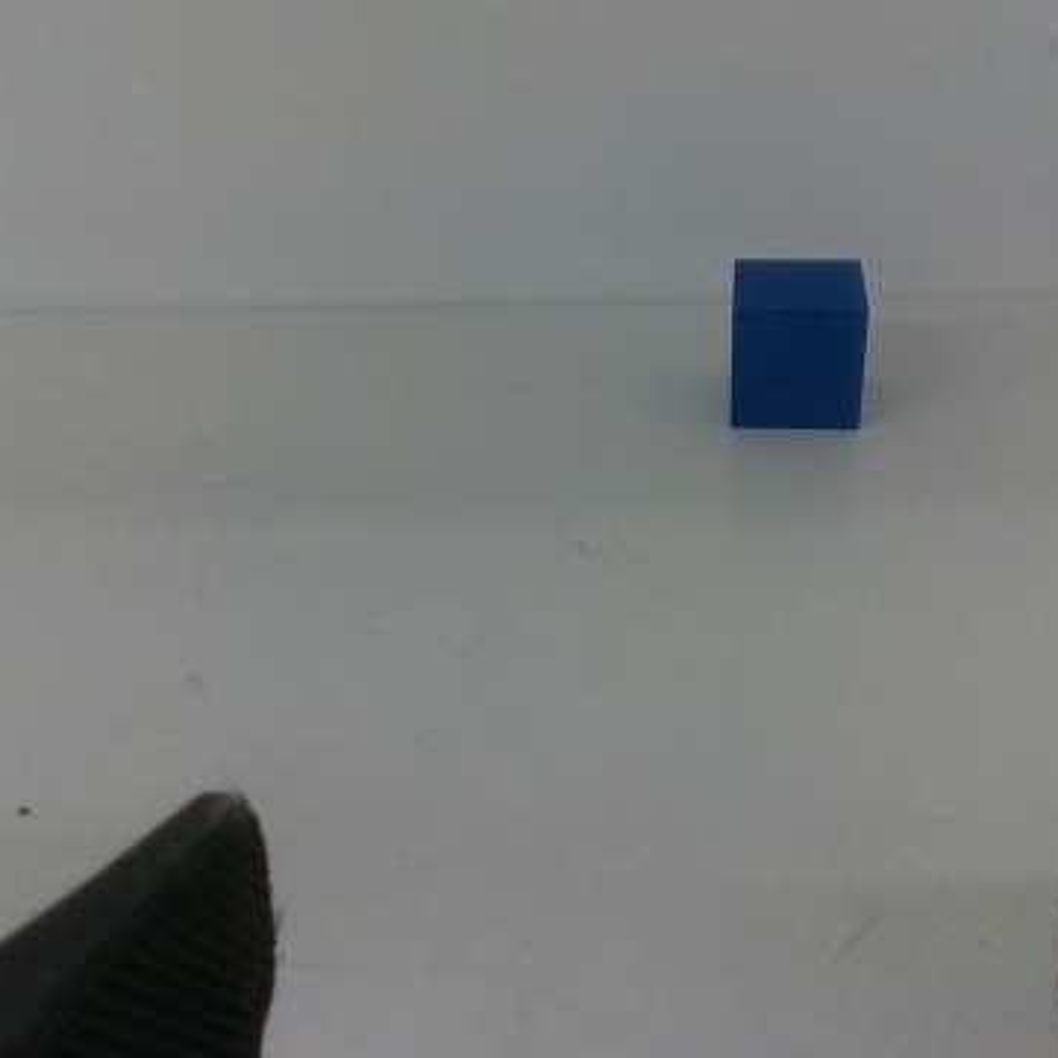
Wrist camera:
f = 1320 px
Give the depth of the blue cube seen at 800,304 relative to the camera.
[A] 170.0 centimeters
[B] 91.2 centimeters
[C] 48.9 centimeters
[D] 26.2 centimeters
C
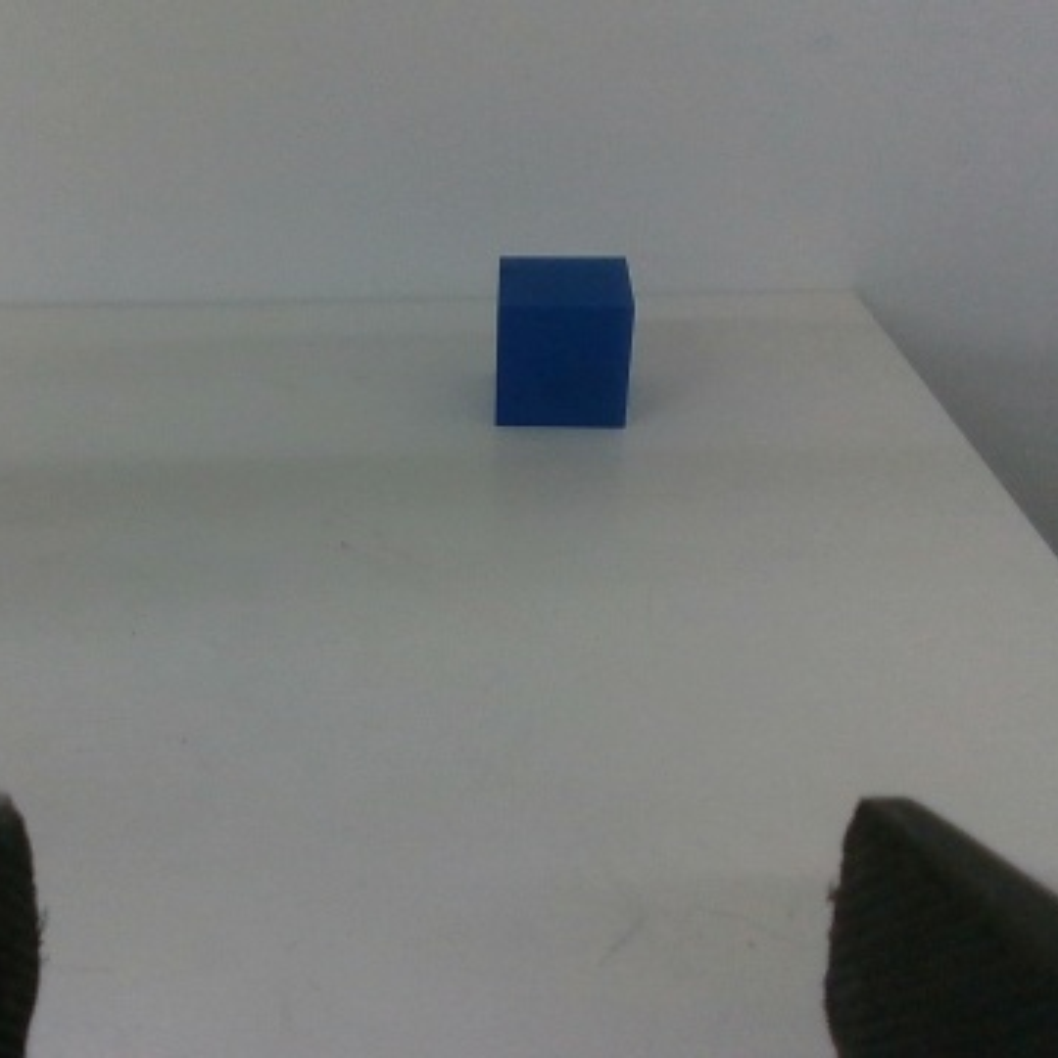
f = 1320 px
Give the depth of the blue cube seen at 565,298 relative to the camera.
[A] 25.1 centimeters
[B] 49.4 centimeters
B
